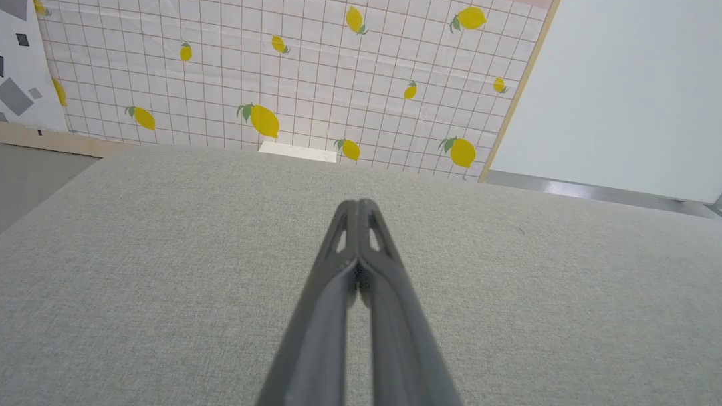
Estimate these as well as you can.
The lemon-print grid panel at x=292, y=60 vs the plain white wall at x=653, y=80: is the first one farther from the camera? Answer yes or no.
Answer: No
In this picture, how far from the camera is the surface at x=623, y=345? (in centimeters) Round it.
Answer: 27 centimeters
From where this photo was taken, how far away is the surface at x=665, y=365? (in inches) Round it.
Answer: 10 inches
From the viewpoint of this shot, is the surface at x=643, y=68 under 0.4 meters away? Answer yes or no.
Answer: No
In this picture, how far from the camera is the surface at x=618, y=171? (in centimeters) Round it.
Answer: 129 centimeters
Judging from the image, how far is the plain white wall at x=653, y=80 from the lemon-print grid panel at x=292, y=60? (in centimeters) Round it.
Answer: 120 centimeters
